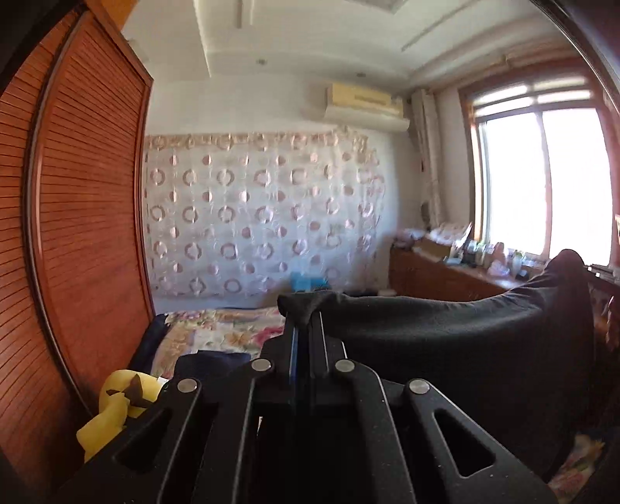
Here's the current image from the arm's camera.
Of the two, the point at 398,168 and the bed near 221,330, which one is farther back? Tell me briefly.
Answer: the point at 398,168
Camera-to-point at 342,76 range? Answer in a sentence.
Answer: The depth is 1.78 m.
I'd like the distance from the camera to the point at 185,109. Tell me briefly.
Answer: 1.60 m or so.
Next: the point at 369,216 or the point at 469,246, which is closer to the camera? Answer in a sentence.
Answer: It's the point at 469,246.
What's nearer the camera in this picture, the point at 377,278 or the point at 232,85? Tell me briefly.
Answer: The point at 232,85, I think.
